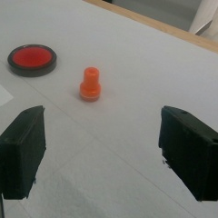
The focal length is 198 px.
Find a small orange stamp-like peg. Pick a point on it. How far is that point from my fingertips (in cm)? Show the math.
Where the fingertips would meet: pixel (100, 120), depth ≈ 11.2 cm
Small orange stamp-like peg: pixel (90, 83), depth ≈ 23.0 cm
Ahead = object depth - fingertip depth = 23.0 - 11.2 = 11.8 cm
Right of the fingertips ≈ -0.3 cm
Down from the fingertips ≈ -3.5 cm
Total distance = √(ahead² + right² + down²) = √(11.8² + (-0.3)² + (-3.5)²) = 12.3 cm
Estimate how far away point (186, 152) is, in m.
0.08
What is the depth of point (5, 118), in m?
0.22
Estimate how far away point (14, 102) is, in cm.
23.8
